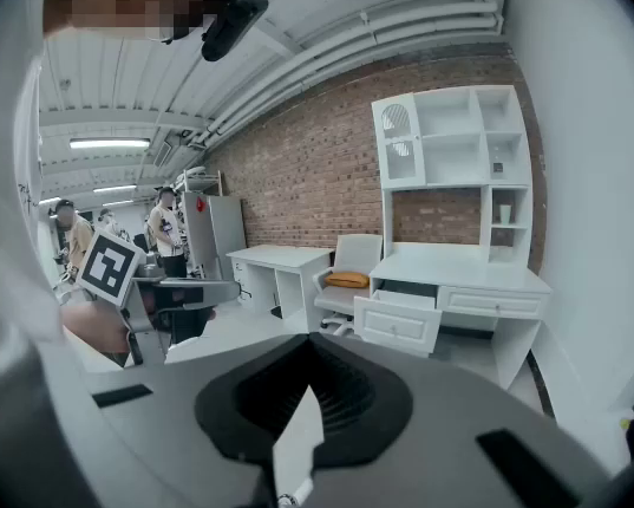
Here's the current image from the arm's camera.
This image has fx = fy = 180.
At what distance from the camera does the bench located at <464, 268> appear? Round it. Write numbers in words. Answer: Three feet
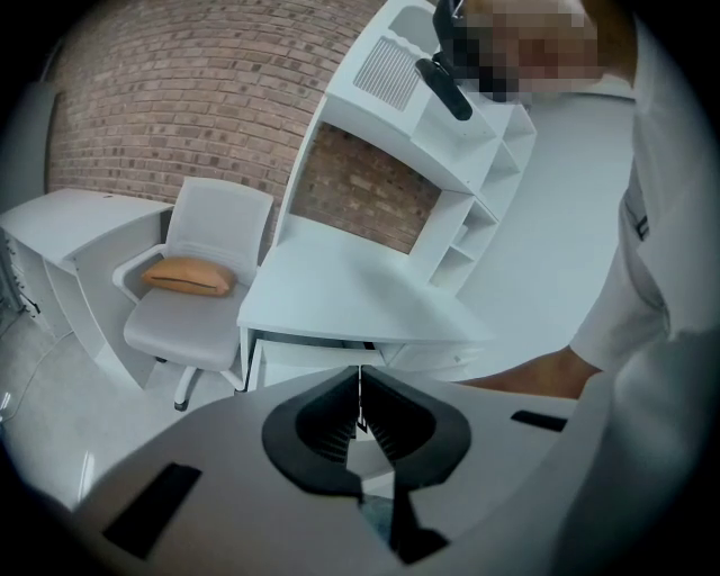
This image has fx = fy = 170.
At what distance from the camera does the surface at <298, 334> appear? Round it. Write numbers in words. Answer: One foot
